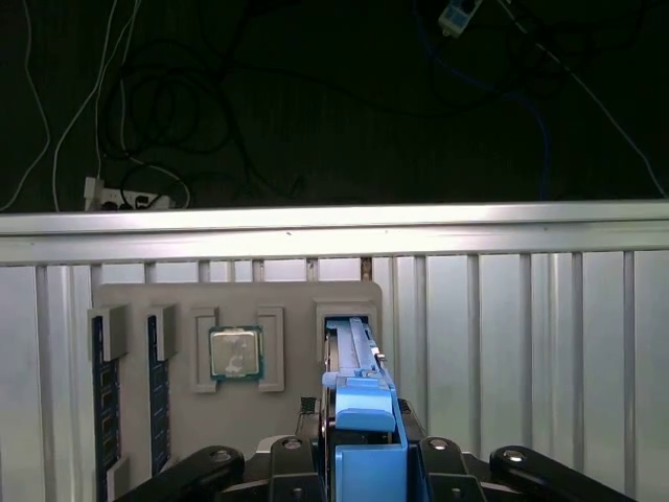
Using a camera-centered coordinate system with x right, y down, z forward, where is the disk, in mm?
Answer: (8, 45, 194)
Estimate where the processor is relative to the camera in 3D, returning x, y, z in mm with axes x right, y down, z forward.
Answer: (-69, 67, 287)
